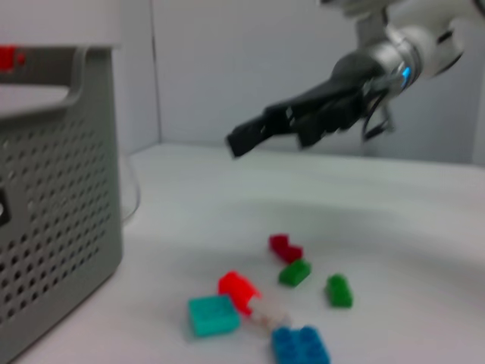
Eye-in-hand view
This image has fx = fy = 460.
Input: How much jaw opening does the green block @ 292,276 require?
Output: 1.7 cm.
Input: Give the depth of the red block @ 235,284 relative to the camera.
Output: 35.1 cm.
